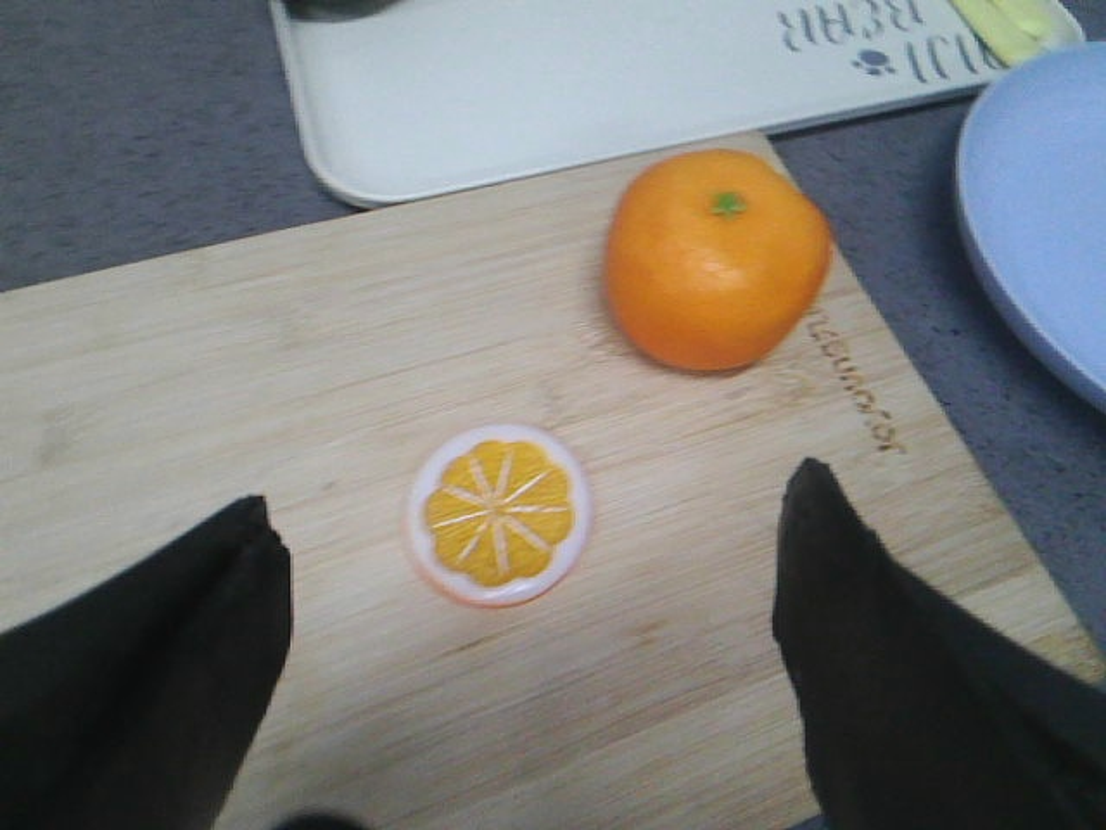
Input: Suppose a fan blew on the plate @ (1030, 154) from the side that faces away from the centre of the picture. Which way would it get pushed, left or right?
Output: left
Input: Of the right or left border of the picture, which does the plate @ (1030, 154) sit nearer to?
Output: right
